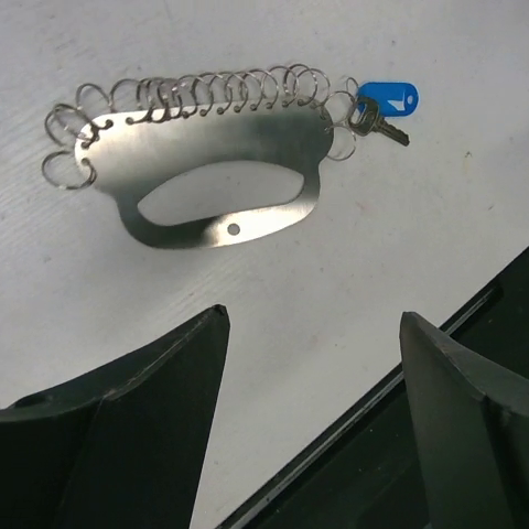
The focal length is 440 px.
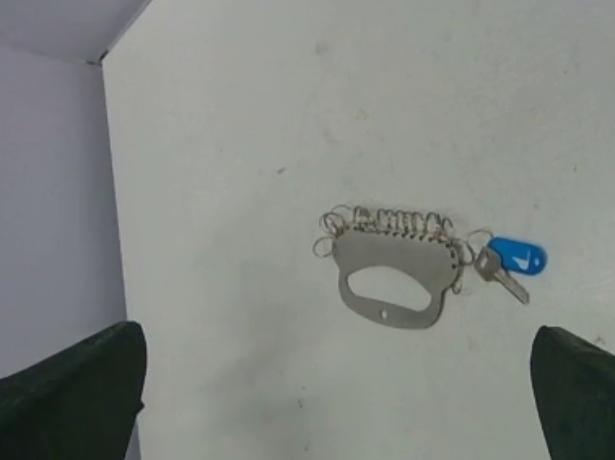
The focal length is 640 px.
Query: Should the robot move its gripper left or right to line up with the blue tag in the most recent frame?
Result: Right
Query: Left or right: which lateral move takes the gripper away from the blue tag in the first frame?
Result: Left
